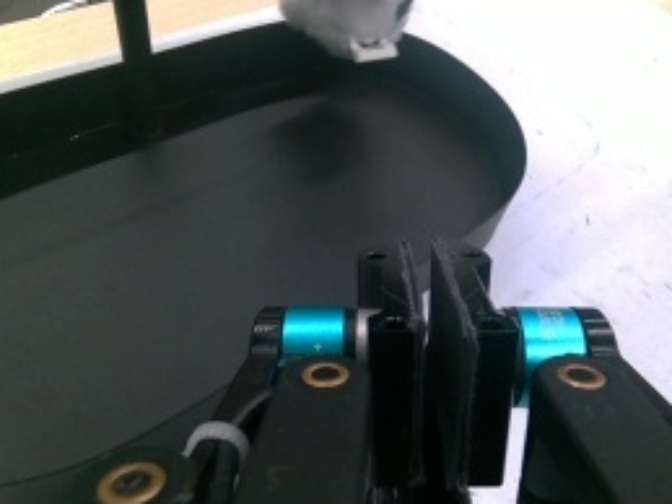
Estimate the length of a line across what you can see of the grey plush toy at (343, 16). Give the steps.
Physical size ≈ 5.7 cm
Edges: (284, 16), (406, 16)
Size in the image = 406 - 284 = 122 px
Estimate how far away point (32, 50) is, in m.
0.31
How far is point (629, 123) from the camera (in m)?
0.34
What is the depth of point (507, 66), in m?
0.36
